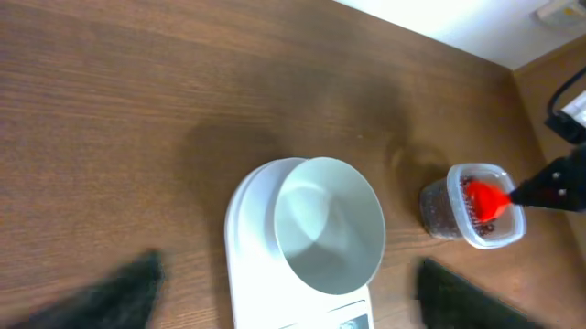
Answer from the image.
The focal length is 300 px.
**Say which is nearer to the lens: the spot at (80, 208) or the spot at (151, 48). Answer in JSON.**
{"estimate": "spot at (80, 208)"}

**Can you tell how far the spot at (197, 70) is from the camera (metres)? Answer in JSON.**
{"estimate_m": 0.333}

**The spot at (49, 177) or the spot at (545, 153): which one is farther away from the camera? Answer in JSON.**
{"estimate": "spot at (545, 153)"}

